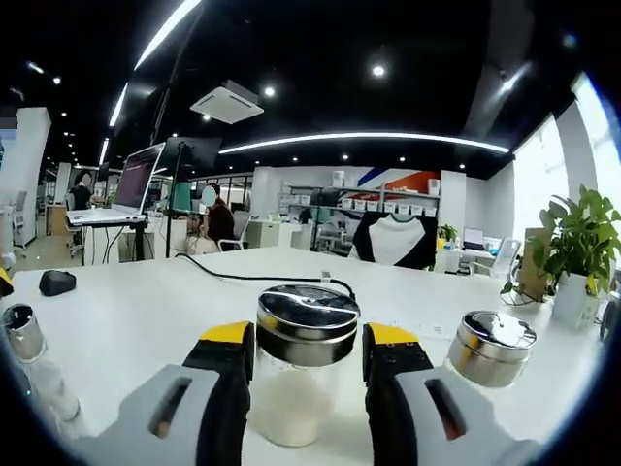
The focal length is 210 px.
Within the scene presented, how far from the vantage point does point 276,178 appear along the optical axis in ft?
18.599

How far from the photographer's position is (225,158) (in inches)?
209.35

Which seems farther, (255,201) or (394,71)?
(255,201)

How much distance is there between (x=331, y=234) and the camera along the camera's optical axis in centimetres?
458.4

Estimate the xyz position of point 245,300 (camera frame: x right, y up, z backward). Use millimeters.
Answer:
(-118, -127, -359)

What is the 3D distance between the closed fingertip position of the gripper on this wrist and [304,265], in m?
0.596

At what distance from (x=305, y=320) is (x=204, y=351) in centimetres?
4.8

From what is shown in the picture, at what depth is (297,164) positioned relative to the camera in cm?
559.6

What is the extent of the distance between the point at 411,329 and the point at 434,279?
18.57 inches

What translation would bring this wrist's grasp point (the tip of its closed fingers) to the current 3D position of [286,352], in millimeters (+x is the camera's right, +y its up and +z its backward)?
(-21, -1, 43)

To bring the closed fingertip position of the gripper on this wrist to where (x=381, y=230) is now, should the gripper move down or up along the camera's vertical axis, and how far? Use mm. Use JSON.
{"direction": "up", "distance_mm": 67}

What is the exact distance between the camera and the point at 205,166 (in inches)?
63.13

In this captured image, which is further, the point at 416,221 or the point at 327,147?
the point at 327,147

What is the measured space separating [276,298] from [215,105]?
3.341 m

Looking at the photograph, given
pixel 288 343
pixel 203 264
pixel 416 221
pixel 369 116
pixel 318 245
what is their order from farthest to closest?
pixel 318 245
pixel 369 116
pixel 416 221
pixel 203 264
pixel 288 343

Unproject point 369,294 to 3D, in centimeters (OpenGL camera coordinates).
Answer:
(14.8, -15.0, -46.7)

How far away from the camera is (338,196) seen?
3690 millimetres

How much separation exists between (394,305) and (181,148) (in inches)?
77.85

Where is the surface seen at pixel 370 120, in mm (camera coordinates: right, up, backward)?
(1198, 2159, -3413)

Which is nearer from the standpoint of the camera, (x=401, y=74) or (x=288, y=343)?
(x=288, y=343)

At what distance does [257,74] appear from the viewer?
2.345m

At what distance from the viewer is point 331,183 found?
5.376m

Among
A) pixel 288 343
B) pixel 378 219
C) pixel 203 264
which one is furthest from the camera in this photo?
pixel 378 219

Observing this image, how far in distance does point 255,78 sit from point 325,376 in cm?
350.8

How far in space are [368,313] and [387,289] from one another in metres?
0.187

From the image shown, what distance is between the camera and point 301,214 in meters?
5.461

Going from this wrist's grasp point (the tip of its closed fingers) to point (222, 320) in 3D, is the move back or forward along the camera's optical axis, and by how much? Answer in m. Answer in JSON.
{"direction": "forward", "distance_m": 0.142}
